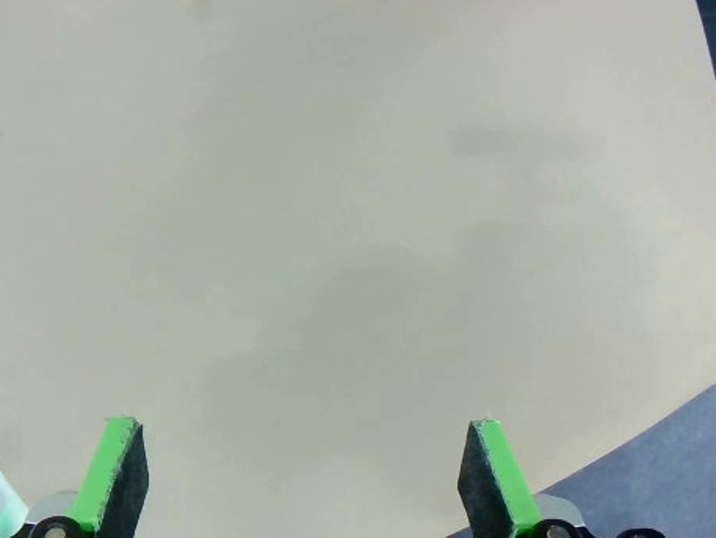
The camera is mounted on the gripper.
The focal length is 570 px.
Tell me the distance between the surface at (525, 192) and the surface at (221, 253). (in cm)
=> 19.2
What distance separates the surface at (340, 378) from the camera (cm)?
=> 35.6
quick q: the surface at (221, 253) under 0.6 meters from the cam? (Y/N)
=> Y
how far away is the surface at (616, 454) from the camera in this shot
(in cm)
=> 161.1
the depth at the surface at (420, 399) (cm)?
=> 37.4
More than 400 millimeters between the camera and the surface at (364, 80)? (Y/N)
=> N
